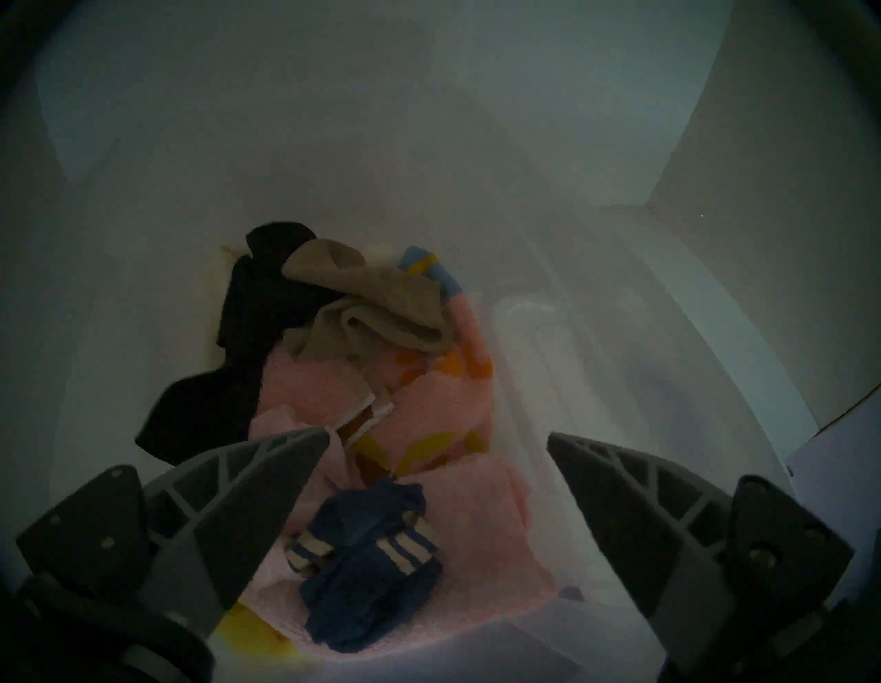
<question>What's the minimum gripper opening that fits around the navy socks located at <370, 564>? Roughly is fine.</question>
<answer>Around 8 centimeters.</answer>
